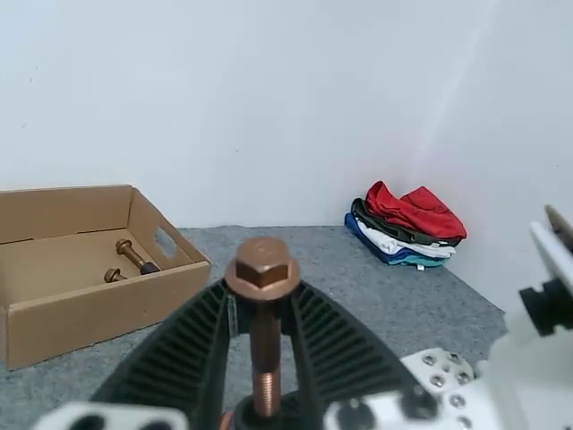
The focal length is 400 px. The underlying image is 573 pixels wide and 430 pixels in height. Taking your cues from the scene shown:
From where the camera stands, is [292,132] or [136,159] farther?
[292,132]

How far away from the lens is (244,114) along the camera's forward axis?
0.57 metres

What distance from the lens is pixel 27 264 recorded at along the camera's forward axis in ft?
1.44

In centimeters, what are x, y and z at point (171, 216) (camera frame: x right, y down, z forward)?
(-16.7, 0.2, 59.7)

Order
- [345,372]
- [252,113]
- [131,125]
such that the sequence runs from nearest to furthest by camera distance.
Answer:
[345,372] < [131,125] < [252,113]

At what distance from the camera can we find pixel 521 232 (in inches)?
26.47

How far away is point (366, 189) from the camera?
79.9 cm

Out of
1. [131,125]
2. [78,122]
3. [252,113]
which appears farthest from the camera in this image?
[252,113]

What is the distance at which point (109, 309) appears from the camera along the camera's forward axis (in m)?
0.37

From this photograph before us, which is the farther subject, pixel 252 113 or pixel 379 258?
pixel 379 258

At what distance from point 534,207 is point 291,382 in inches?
19.60

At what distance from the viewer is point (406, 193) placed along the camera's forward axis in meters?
0.87

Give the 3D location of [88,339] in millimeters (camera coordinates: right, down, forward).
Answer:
(-180, 113, 371)

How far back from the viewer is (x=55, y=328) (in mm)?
338

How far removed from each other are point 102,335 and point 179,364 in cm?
33.6

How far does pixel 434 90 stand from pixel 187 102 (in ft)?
1.55

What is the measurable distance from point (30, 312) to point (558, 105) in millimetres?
729

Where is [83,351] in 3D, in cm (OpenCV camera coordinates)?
(-18.3, 12.4, 37.0)

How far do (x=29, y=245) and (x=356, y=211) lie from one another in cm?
53.2

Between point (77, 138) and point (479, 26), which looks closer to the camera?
point (77, 138)

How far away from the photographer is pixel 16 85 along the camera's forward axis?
418 millimetres

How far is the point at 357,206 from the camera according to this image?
30.69 inches

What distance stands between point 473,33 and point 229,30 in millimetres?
471
